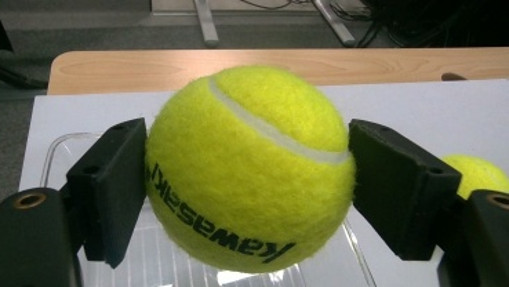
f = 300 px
In this picture, how far from the camera is the yellow-green tennis ball seen at column 250, row 166? Roughly is fine.

3 inches

Can the hand, opened 4.6 inches, get around the yellow-green tennis ball seen at column 250, row 166?
A) No
B) Yes

B

